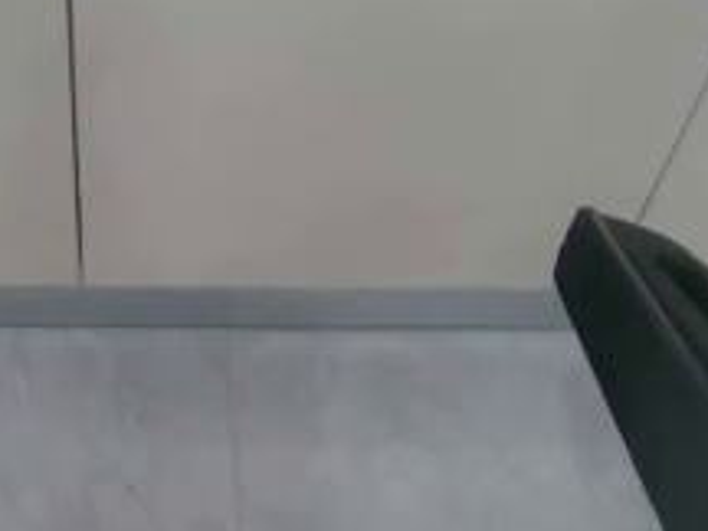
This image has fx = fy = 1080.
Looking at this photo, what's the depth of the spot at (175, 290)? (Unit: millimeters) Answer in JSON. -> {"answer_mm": 941}
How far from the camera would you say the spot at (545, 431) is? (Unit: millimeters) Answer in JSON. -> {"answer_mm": 973}
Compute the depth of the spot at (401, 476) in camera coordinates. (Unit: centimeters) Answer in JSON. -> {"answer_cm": 91.5}
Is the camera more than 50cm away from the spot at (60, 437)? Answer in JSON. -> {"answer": true}
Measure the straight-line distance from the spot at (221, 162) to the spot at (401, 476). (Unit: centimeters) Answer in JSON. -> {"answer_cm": 32.1}
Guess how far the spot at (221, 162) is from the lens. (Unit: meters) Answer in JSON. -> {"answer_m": 0.767}
